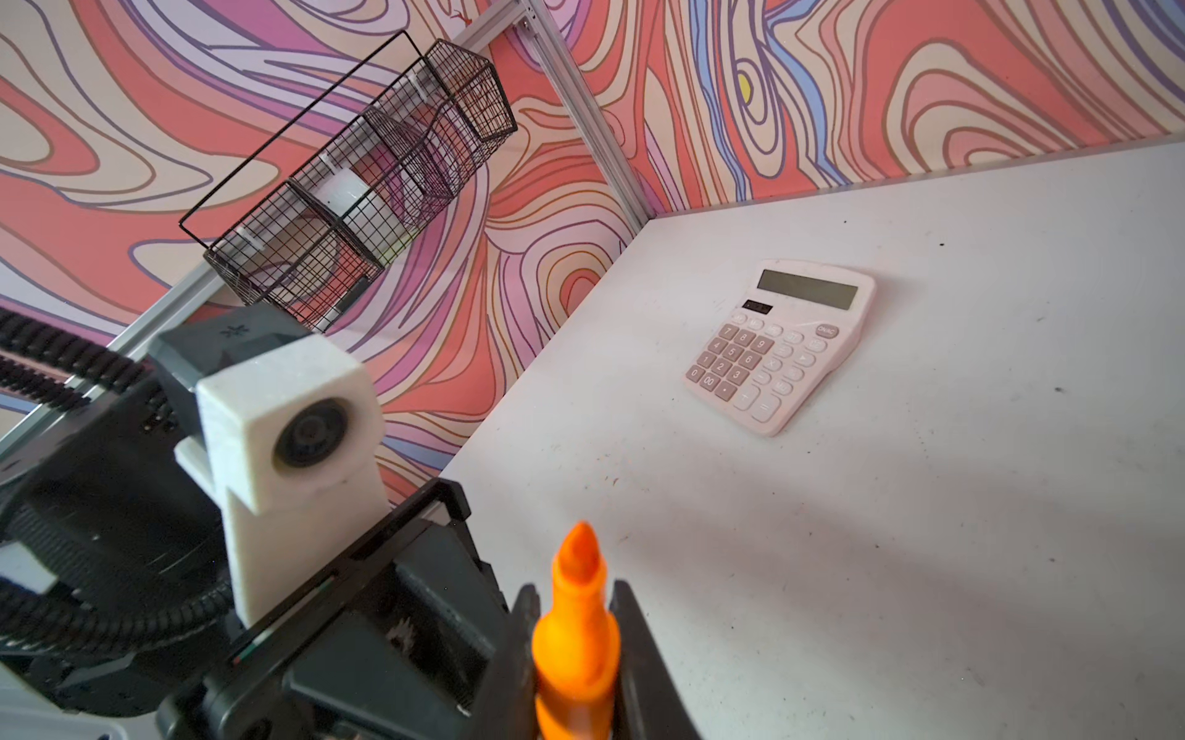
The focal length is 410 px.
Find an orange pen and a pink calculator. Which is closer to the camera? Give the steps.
Orange pen: at (577, 638), depth ≈ 6.2 cm
Pink calculator: at (787, 335), depth ≈ 36.0 cm
Comparison: 6.2 < 36.0
Closer: orange pen
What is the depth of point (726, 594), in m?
0.283
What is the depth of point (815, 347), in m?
0.336
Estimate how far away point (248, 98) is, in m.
0.497
